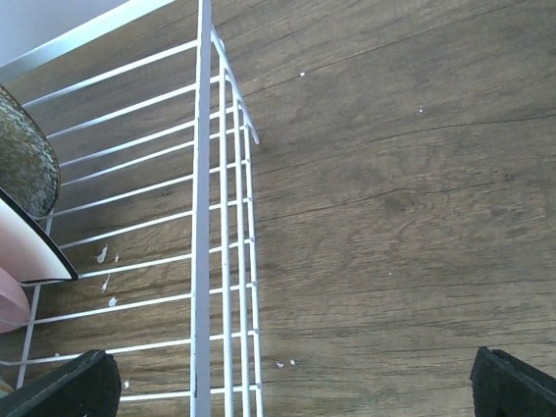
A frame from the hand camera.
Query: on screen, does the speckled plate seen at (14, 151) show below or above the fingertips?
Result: In the photo, the speckled plate seen at (14, 151) is above the fingertips.
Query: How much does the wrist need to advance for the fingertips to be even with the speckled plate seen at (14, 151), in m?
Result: Only counting the approach direction, the speckled plate seen at (14, 151) is forward of the fingertip plane by 0.185 m.
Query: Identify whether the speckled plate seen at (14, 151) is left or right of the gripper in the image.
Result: For alignment with the speckled plate seen at (14, 151), the direction of travel is left.
